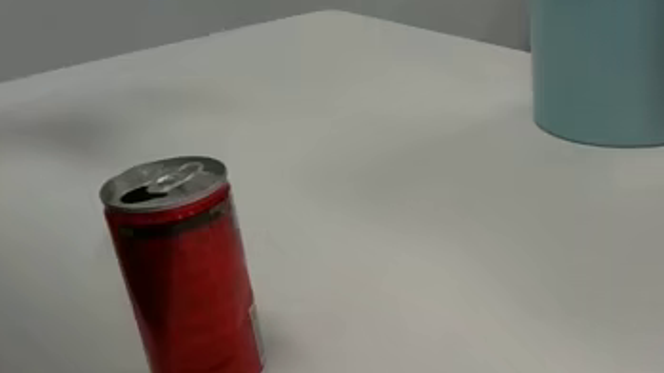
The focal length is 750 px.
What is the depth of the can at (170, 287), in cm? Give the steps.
Physical size ≈ 5.0 cm
Endpoints: (129, 299), (246, 265)
Apparent size = √((246 - 129)² + (299 - 265)²) = 122 px
Distance = focal length · physical size / apparent size = 750 · 5.0 / 122 = 30.7 cm
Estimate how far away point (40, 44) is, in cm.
138.5
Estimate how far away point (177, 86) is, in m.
0.816
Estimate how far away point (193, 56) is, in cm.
93.7
